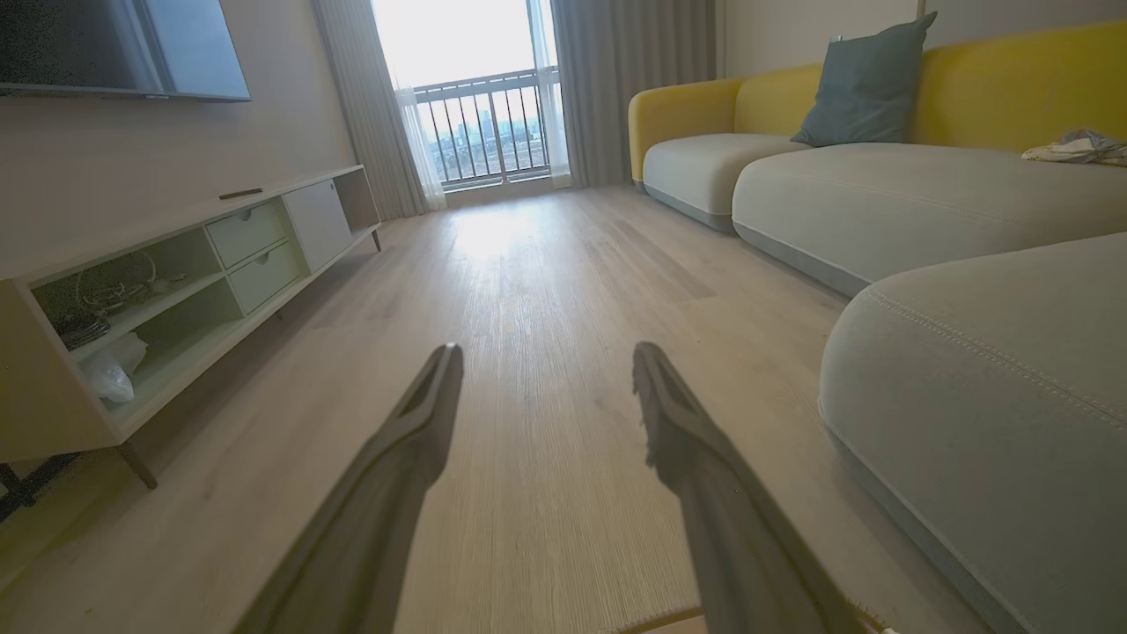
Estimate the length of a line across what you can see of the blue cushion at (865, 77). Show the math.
True size ≈ 36.6 cm
Opposite edges: (823, 68), (917, 89)
Size in the image = sqrt((917 - 823)^2 + (89 - 68)^2) = 96 px
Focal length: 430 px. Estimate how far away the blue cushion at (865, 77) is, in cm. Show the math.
Depth = focal length * true size / size in the image = 430 * 36.6 / 96 = 163.9 cm
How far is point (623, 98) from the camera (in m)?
3.402
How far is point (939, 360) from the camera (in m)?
0.458
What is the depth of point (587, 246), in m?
2.095
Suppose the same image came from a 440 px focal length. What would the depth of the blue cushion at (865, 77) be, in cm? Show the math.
Depth = focal length * true size / size in the image = 440 * 36.6 / 96 = 167.8 cm
